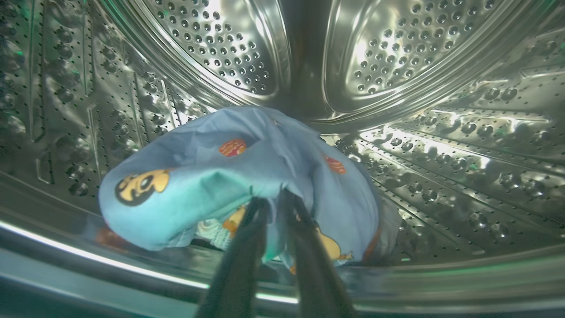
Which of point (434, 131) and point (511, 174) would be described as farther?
point (434, 131)

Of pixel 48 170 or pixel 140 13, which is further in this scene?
pixel 140 13

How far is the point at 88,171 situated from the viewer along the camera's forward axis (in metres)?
0.21

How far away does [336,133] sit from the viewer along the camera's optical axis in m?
0.36

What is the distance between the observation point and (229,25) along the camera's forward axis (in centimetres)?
31.0

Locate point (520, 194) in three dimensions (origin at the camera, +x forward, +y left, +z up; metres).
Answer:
(0.182, -0.213, -0.036)

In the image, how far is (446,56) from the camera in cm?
26.9

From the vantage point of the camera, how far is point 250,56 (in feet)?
1.09

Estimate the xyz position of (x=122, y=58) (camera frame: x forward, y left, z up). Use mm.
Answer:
(280, 213, 127)

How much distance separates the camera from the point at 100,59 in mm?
254

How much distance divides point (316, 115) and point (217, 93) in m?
0.17

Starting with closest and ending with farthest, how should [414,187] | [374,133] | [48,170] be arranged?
[48,170], [414,187], [374,133]

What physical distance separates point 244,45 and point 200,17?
7.2 centimetres

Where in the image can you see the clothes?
[212,176]

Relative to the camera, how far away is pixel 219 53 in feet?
1.11

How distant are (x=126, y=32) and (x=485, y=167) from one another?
1.552ft

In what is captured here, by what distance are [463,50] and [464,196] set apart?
0.18m

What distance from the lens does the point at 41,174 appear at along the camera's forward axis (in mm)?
182
